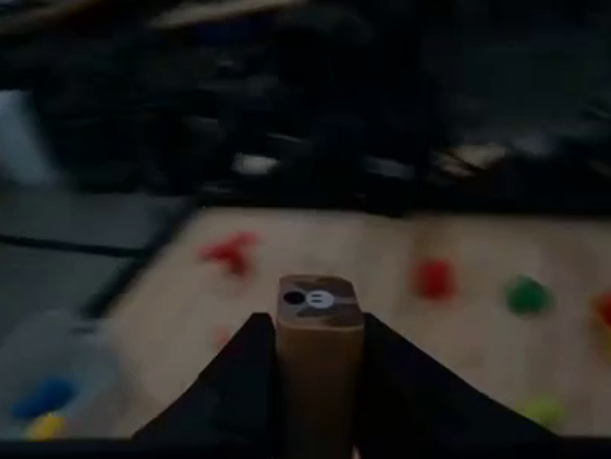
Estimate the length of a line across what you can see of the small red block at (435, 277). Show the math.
Physical size ≈ 4.2 cm
Endpoints: (435, 260), (435, 299)
Size in the image = 299 - 260 = 39 px
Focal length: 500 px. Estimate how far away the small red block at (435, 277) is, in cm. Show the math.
Depth = focal length × physical size / size in the image = 500 × 4.2 / 39 = 53.8 cm
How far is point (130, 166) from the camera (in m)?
3.045
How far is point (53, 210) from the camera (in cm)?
317.5
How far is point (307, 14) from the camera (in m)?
0.345
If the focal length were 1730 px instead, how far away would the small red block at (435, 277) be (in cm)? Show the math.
Depth = focal length × physical size / size in the image = 1730 × 4.2 / 39 = 186.3 cm
